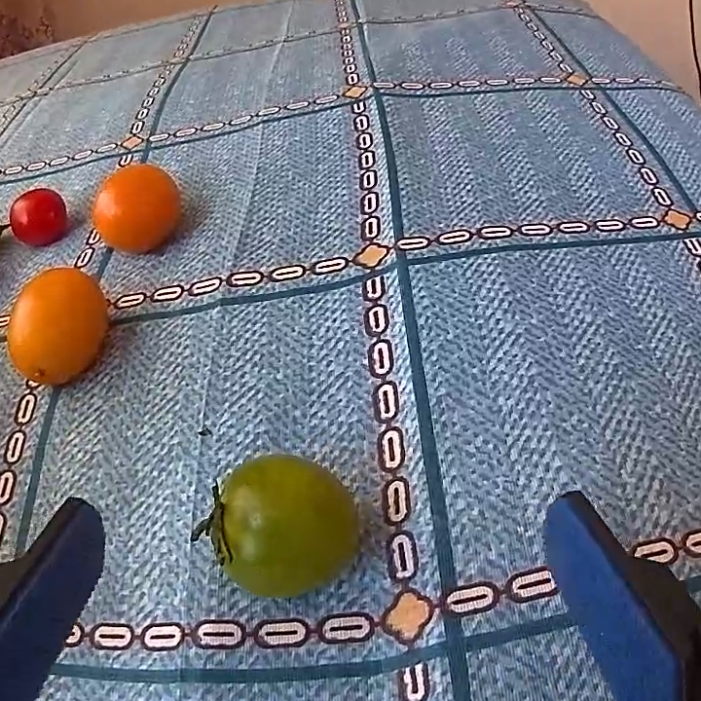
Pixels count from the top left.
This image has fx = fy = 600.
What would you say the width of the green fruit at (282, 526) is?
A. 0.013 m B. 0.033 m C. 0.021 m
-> B
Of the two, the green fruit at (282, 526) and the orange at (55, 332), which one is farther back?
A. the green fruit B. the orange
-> B
